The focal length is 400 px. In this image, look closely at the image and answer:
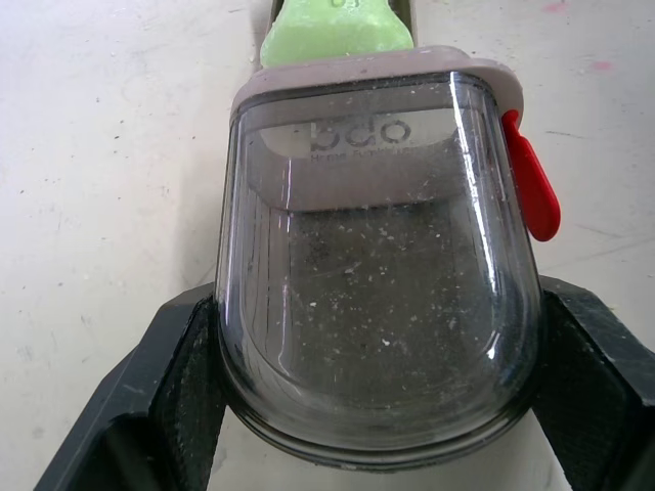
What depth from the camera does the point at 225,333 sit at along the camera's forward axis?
80mm

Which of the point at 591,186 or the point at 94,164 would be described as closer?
the point at 591,186

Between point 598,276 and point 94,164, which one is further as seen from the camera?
point 94,164

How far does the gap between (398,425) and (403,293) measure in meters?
0.024

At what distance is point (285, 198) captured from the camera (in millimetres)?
90

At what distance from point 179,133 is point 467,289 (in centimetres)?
12.5

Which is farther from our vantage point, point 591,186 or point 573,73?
point 573,73

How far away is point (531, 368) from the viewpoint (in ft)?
0.241

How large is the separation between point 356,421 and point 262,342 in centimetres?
2.3

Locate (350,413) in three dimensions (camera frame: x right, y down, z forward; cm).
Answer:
(0.4, 3.0, 7.1)

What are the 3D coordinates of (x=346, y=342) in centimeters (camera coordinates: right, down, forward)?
(0.3, 1.8, 7.6)

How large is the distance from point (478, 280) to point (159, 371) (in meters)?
0.058

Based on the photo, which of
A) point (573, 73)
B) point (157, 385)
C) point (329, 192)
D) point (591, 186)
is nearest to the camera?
point (157, 385)

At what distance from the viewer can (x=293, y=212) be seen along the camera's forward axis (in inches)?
3.47

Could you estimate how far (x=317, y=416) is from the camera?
7.1 centimetres

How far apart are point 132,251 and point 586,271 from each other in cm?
13.5

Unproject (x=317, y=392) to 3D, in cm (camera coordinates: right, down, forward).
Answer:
(-0.2, 2.7, 7.3)

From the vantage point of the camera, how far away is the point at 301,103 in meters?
0.095

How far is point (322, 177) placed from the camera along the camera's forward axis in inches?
3.55

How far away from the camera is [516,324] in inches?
2.90

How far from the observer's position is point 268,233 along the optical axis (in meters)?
0.087

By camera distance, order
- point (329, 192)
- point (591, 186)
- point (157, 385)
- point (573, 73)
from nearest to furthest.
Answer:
1. point (157, 385)
2. point (329, 192)
3. point (591, 186)
4. point (573, 73)
